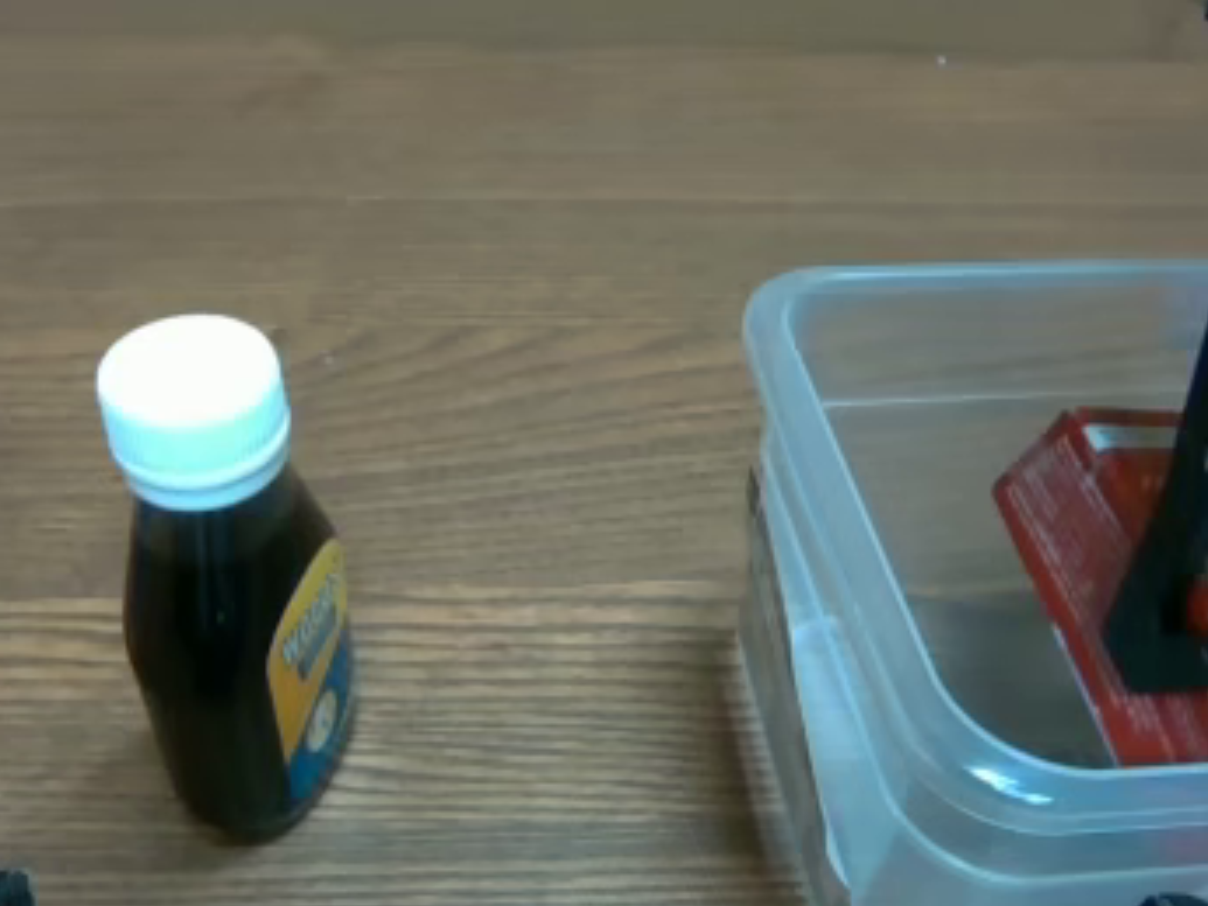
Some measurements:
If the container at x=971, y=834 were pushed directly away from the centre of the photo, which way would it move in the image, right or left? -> right
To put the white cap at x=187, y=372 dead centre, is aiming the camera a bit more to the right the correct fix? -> no
